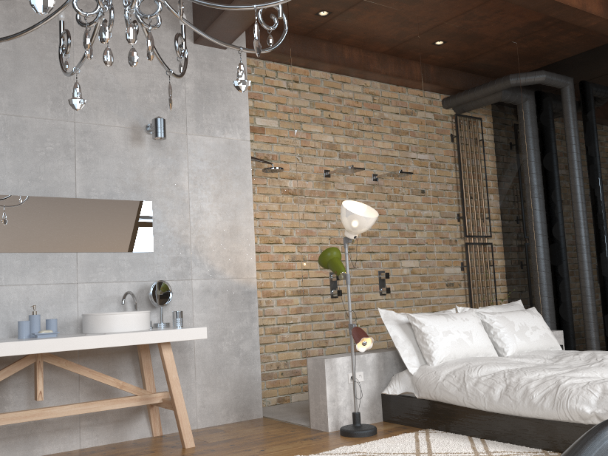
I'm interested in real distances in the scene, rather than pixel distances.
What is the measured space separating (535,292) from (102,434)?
418cm

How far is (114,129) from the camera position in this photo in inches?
186

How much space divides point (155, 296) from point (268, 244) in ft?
4.94

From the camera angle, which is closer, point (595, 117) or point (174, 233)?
point (174, 233)

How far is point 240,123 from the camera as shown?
17.6ft

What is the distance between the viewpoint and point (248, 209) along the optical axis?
532 cm

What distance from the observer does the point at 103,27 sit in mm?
2243

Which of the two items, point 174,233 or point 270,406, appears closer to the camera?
point 174,233

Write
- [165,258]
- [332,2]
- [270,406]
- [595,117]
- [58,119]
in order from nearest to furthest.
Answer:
[58,119] → [165,258] → [332,2] → [270,406] → [595,117]

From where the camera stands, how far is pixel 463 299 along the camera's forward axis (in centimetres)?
577

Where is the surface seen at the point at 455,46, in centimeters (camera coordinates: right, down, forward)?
(140, -168, 610)

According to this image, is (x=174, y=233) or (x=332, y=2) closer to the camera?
(x=174, y=233)

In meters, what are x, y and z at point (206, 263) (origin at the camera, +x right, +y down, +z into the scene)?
(-0.75, 0.27, 5.04)

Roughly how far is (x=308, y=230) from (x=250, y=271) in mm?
696

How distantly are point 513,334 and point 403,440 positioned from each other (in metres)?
1.52

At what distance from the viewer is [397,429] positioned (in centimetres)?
449

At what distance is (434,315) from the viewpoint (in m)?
4.85

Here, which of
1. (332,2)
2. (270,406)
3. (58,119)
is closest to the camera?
(58,119)

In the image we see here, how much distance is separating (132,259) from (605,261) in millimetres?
4831

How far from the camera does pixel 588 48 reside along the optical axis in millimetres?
6955

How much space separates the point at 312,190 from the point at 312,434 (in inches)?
68.9

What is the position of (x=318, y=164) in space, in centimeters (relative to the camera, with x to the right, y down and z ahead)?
(11, -48, 499)

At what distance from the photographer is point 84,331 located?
4.17 metres
